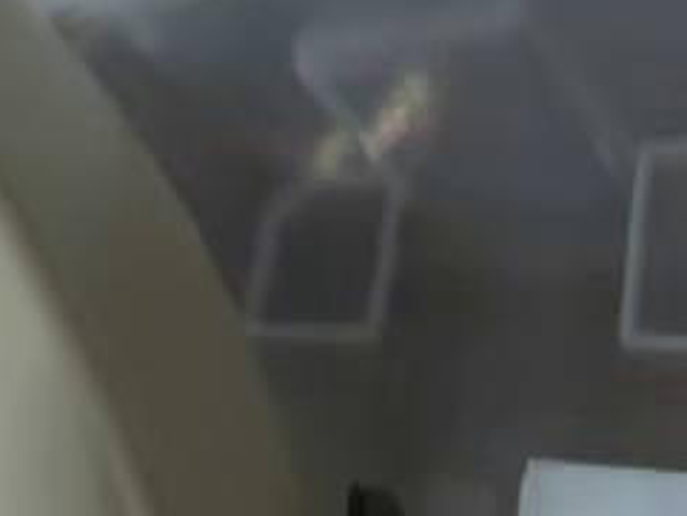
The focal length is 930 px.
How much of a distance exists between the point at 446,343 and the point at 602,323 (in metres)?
0.060

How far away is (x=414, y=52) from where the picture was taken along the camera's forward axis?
33.5 cm

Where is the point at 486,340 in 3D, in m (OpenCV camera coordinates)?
(0.052, 0.030, 0.352)

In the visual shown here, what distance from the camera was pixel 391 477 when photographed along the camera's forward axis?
35.2 centimetres

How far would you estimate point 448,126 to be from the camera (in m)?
0.367

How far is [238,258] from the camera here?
0.434 m

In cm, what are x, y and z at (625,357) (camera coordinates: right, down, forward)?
(9.4, 3.3, 32.1)

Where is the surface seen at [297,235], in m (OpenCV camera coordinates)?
(-0.022, -0.011, 0.422)

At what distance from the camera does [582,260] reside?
0.343 meters

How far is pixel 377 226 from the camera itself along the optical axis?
400 mm

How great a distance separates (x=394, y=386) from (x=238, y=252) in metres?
0.111

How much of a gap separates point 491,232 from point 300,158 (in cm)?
10.2

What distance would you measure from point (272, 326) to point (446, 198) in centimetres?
9.5

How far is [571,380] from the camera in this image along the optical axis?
328mm

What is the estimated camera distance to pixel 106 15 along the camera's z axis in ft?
2.029

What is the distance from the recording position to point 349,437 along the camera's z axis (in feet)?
1.206
